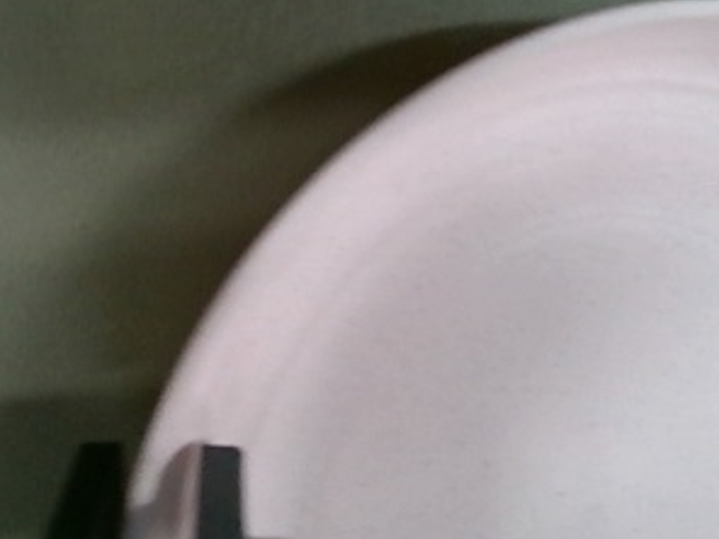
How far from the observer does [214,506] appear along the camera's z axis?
140 mm

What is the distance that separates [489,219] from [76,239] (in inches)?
2.76

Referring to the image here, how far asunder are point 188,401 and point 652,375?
87mm

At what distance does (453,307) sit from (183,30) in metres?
0.066

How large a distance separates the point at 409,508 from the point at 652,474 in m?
0.047

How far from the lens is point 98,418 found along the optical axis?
169 millimetres

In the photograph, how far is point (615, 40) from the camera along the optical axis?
14.8cm

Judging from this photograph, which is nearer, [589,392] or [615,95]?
[615,95]

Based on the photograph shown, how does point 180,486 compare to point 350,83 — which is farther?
point 350,83

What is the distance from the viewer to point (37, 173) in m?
0.153

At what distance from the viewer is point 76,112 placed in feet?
0.500

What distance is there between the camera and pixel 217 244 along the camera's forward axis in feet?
0.548

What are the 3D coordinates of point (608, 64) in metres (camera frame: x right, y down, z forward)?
(0.039, -0.032, 0.152)

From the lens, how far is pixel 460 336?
16.7 cm

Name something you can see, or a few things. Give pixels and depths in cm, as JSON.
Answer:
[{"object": "pink plate", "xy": [598, 392], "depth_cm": 17.9}]

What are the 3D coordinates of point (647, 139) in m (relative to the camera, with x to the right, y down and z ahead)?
(0.047, -0.022, 0.162)

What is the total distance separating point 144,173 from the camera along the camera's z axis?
15.9cm
